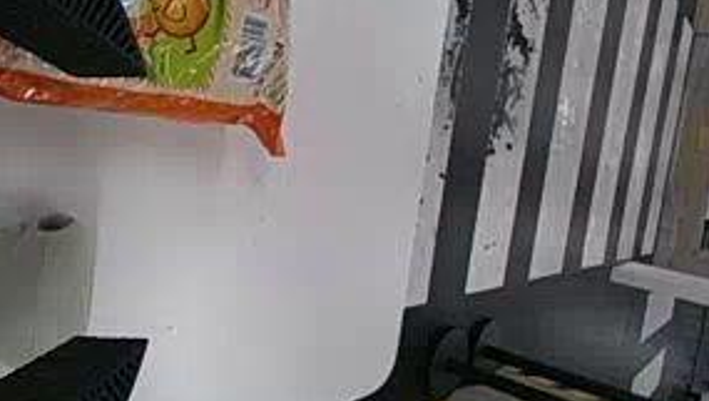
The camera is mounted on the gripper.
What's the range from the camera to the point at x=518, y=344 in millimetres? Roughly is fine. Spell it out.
three thousand twenty millimetres

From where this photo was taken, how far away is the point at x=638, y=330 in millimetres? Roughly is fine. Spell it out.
five thousand six hundred fifty millimetres

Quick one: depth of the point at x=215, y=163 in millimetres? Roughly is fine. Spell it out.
three hundred fifty-nine millimetres

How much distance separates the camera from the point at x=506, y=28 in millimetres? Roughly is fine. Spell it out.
two thousand three hundred three millimetres

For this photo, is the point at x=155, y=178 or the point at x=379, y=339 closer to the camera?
the point at x=155, y=178

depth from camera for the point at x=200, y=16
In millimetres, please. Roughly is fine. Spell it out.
two hundred sixty-two millimetres

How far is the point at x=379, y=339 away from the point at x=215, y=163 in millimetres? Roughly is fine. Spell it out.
two hundred seventy-five millimetres

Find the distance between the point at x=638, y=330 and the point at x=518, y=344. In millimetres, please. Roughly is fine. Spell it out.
three thousand three hundred fifty-six millimetres

